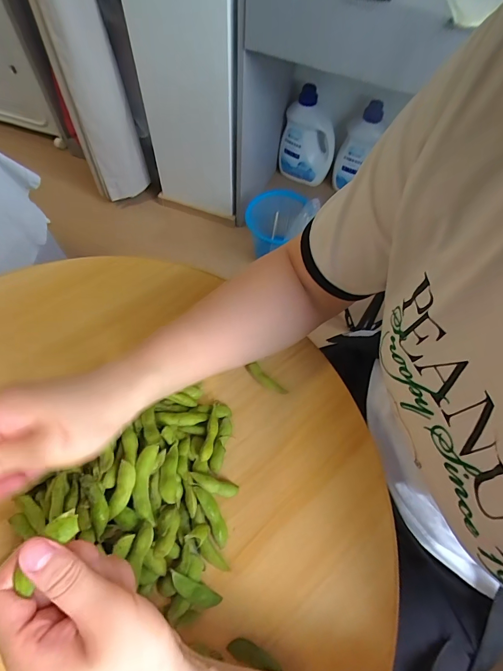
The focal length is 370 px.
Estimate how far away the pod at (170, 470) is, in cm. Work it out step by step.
Opposite edges: (169, 448), (175, 503)
Physical size: about 5.0 cm
Apparent size = sqrt((175 - 169)^2 + (503 - 448)^2) = 55 px
Depth = focal length * physical size / apparent size = 370 * 5.0 / 55 = 33.6 cm
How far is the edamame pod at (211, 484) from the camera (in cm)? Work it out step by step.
Opposite edges: (190, 476), (238, 491)
Physical size: about 4.5 cm
Apparent size = sqrt((238 - 190)^2 + (491 - 476)^2) = 50 px
Depth = focal length * physical size / apparent size = 370 * 4.5 / 50 = 33.3 cm
